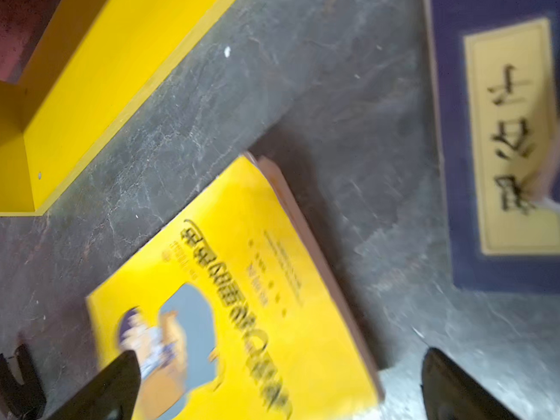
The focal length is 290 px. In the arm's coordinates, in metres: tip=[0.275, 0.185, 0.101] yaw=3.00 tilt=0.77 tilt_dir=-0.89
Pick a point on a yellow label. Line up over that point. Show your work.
Yellow label: at (510, 83)
Going straight down, the gripper lands at: (349, 309)
Gap right in the picture ≈ 0.070 m
Gap up in the picture ≈ 0.100 m
Picture right, in the arm's axes = (cos(yaw), sin(yaw)) = (cos(3.00), sin(3.00)) = (-0.990, 0.141)
Picture up, in the arm's axes = (-sin(yaw), cos(yaw)) = (-0.141, -0.990)
Move = gap right × picture right + gap up × picture up = 0.070 × (-0.990, 0.141) + 0.100 × (-0.141, -0.990) = (-0.083, -0.089) m
New position = tip + move = (0.275, 0.185) + (-0.083, -0.089) = (0.192, 0.096) m
Length of the move = √((-0.083)² + (-0.089)²) = 0.122 m
Lined up before the move (within 0.02 m)? 0.122 ≥ 0.02, so no
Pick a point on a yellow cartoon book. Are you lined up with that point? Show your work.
Yellow cartoon book: at (225, 304)
Going straight down, the gripper lands at: (349, 309)
Gap right in the picture ≈ -0.079 m
Gap up in the picture ≈ -0.007 m
Picture right, in the arm's axes = (cos(yaw), sin(yaw)) = (cos(3.00), sin(3.00)) = (-0.990, 0.141)
Picture up, in the arm's axes = (-sin(yaw), cos(yaw)) = (-0.141, -0.990)
Move = gap right × picture right + gap up × picture up = -0.079 × (-0.990, 0.141) + (-0.007) × (-0.141, -0.990) = (0.079, -0.004) m
New position = tip + move = (0.275, 0.185) + (0.079, -0.004) = (0.354, 0.181) m
Length of the move = √(0.079² + (-0.004)²) = 0.079 m
Lined up (within 0.02 m)? 0.079 ≥ 0.02, so no
